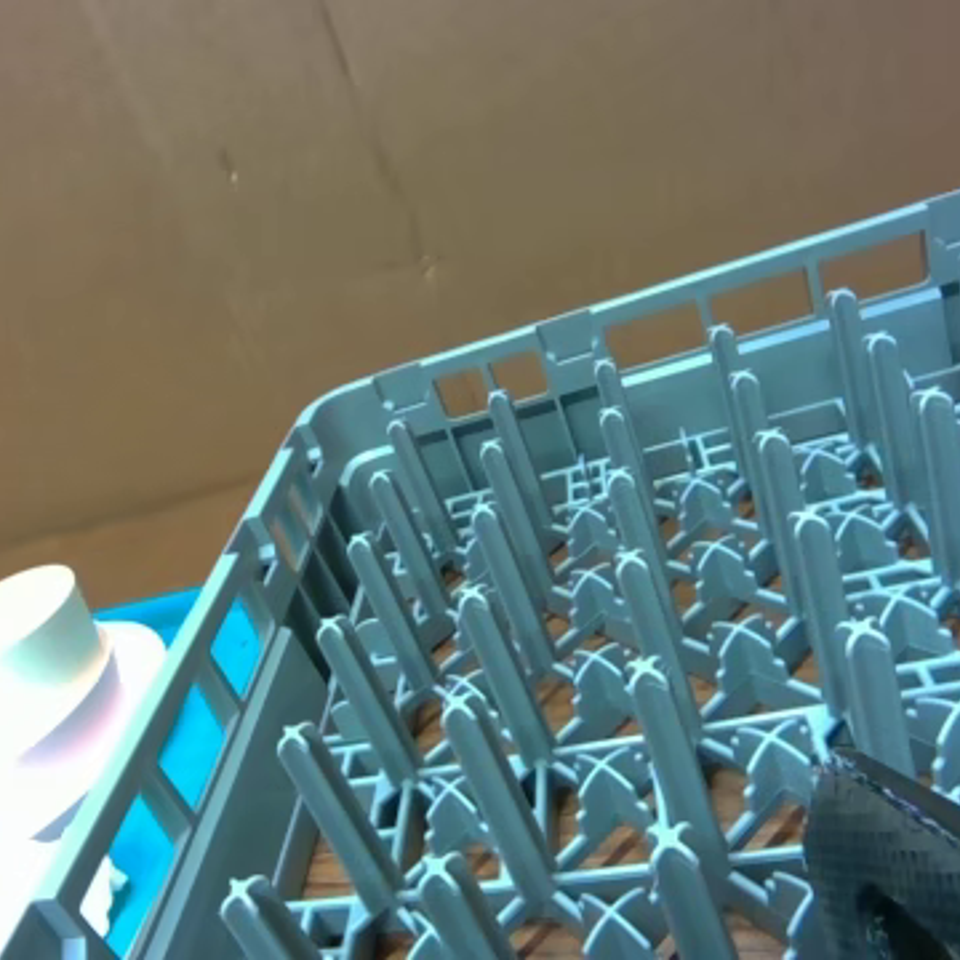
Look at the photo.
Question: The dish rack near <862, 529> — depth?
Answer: Approx. 0.330m

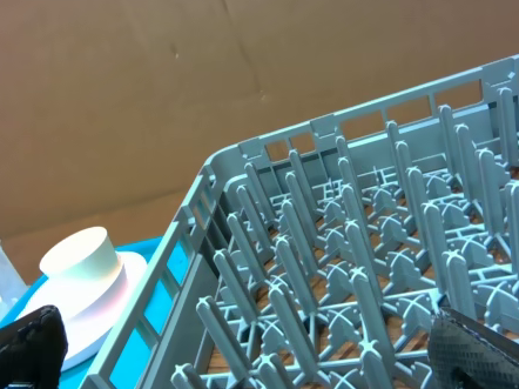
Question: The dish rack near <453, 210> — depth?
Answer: Approx. 0.329m

